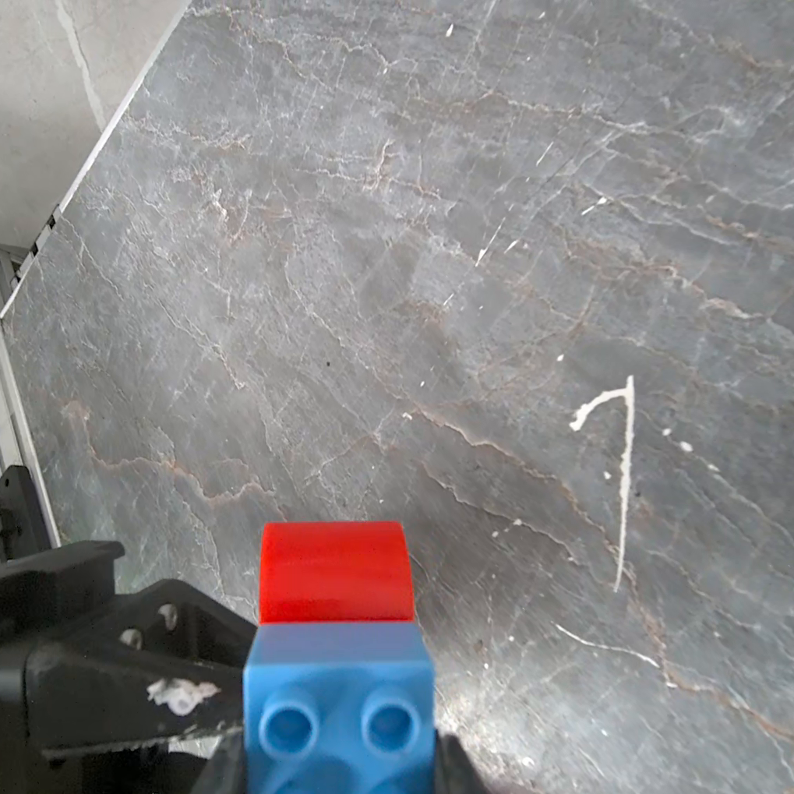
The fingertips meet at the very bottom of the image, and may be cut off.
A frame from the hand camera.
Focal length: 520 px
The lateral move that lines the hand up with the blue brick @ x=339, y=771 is 0.2 cm left.
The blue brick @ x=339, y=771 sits 8.0 cm from the camera.
